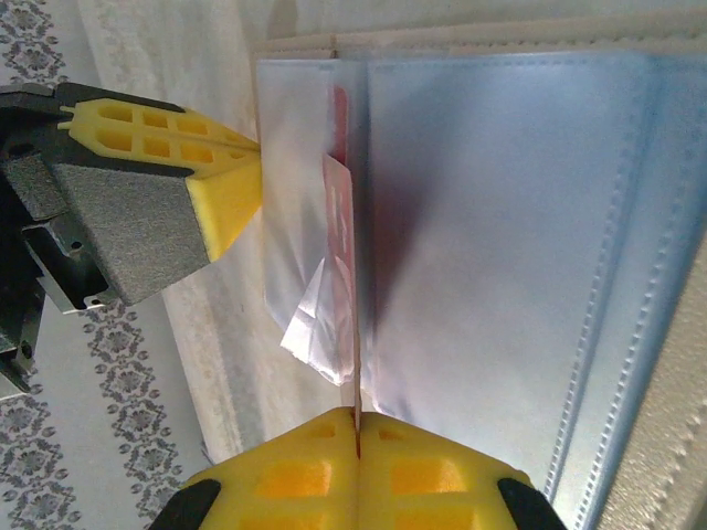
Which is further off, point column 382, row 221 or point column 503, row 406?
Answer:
Point column 382, row 221 is the farther one.
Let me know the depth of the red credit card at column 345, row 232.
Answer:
About 111 mm from the camera.
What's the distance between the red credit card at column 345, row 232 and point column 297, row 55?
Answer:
Around 62 mm, point to point.
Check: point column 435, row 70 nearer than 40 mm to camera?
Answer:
no
